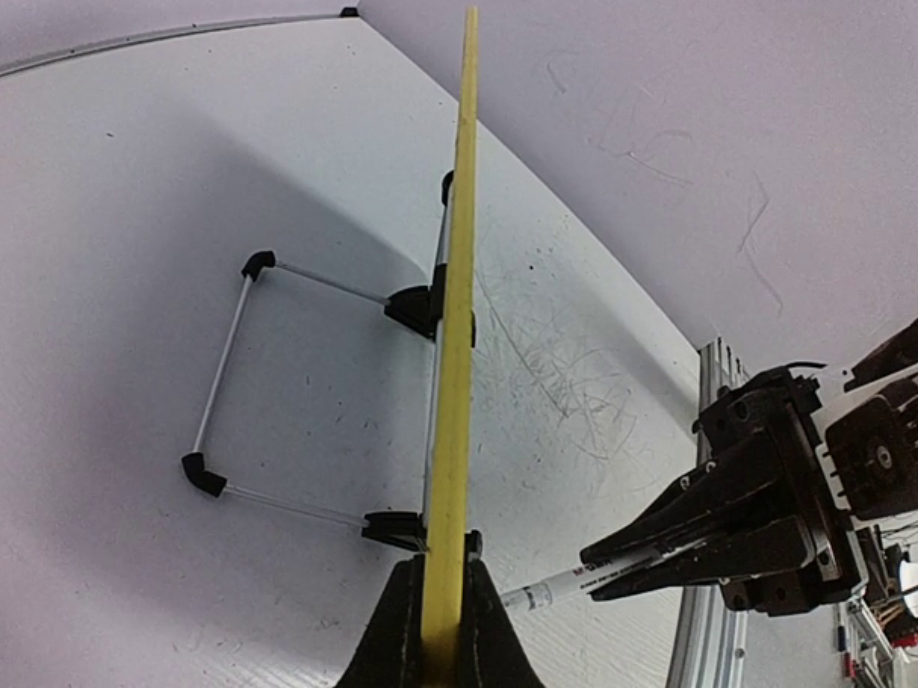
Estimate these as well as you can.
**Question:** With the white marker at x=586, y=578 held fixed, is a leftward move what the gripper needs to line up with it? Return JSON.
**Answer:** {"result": false}

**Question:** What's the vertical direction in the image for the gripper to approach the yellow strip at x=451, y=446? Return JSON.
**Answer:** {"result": "up"}

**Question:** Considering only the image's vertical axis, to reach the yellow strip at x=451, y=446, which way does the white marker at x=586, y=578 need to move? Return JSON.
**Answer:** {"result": "up"}

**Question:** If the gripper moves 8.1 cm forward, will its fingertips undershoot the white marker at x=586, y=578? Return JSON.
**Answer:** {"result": false}

